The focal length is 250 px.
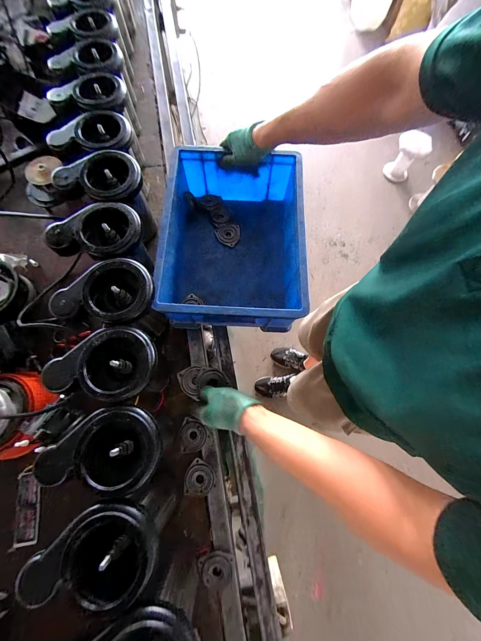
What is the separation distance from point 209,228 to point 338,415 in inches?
21.51

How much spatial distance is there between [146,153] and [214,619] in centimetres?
107.3

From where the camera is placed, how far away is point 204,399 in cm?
44.8

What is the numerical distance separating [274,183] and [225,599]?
34.79 inches

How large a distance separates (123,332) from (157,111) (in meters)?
0.834

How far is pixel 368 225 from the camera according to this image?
1.645 meters

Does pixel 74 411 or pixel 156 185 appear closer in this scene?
pixel 74 411

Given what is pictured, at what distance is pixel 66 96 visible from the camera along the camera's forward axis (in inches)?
21.36

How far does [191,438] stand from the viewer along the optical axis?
0.517m

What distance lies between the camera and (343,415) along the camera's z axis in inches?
20.47

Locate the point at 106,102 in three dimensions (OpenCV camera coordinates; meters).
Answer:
(-0.302, -0.491, 0.556)

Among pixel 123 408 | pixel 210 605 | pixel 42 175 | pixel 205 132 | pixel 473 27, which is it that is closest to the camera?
pixel 473 27

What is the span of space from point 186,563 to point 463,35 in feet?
2.673

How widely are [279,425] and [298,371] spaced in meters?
0.902

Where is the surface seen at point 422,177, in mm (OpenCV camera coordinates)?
(1253, -982, 1700)

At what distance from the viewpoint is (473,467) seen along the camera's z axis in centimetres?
19.8

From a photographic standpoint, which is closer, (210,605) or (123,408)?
(123,408)

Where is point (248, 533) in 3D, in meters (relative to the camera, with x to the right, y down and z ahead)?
(0.016, 0.411, 0.477)

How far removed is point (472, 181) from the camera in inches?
8.95

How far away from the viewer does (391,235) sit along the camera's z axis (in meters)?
1.595

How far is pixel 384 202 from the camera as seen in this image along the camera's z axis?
5.736 ft

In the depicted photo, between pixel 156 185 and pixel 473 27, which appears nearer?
pixel 473 27

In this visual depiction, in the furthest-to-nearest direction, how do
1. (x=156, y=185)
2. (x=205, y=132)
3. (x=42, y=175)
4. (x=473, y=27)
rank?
(x=205, y=132), (x=156, y=185), (x=42, y=175), (x=473, y=27)
